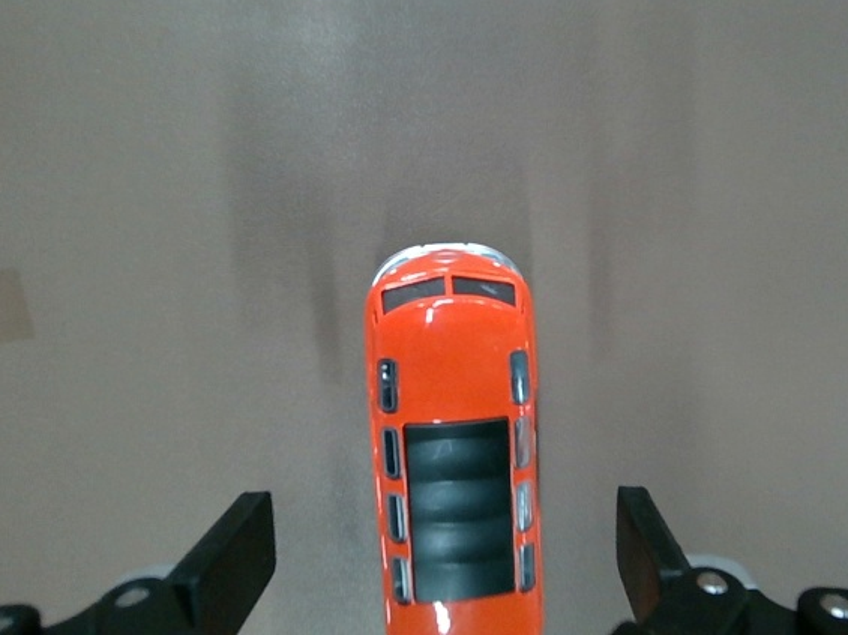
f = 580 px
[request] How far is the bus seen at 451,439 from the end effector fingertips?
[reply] 29 millimetres.
